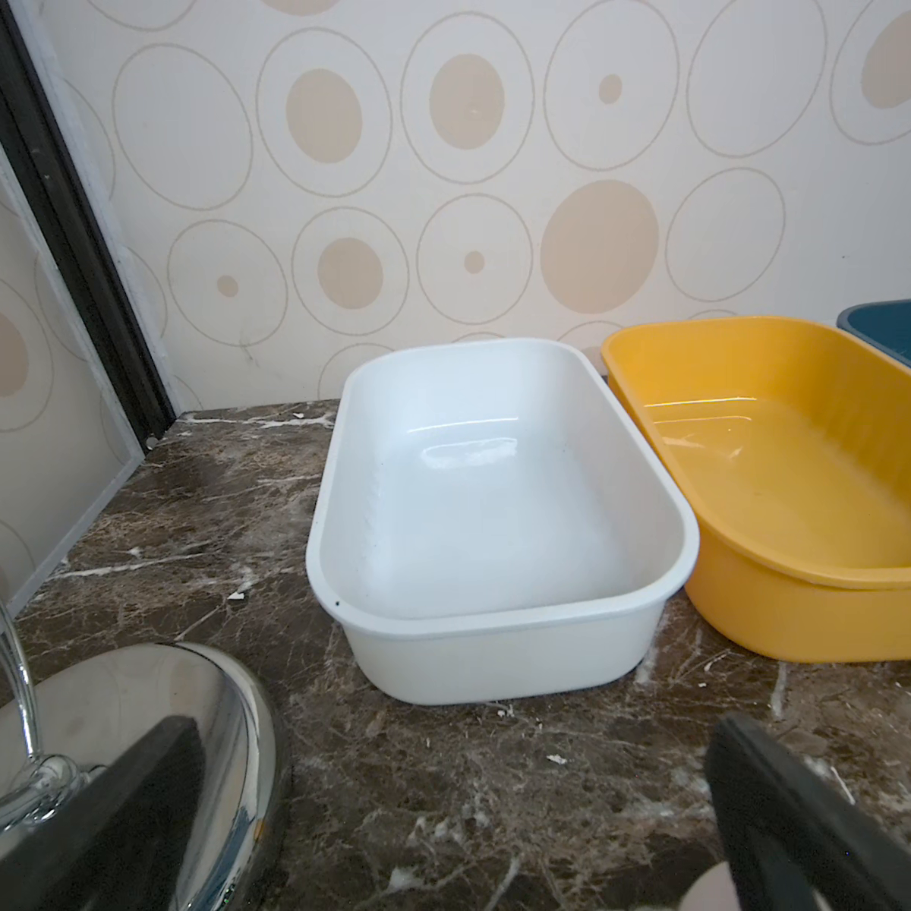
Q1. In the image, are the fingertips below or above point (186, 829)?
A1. Above.

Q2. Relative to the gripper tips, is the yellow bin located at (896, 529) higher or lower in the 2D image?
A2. Higher.

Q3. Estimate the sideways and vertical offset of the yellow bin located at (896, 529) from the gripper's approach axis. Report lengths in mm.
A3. Right: 245 millimetres, then down: 73 millimetres.

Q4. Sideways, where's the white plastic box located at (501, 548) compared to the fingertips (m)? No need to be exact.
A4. Right: 0.03 metres.

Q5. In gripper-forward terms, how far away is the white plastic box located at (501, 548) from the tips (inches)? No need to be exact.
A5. Roughly 7 inches.

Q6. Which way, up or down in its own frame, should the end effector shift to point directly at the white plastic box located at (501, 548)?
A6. Down.

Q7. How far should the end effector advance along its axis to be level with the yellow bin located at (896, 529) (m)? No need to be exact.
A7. Roughly 0.17 metres.

